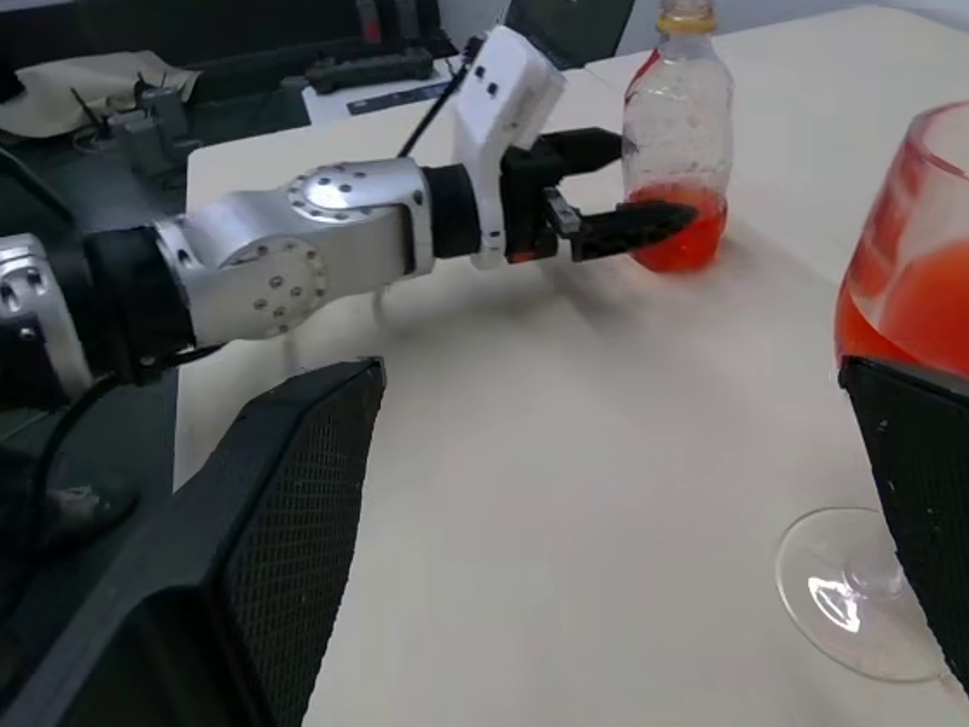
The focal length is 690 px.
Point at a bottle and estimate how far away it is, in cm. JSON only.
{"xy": [679, 132], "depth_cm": 35.8}
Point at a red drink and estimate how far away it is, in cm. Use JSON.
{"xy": [689, 251], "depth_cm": 40.3}
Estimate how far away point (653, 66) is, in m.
0.363
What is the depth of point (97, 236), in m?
0.285
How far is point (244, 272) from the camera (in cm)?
29.7
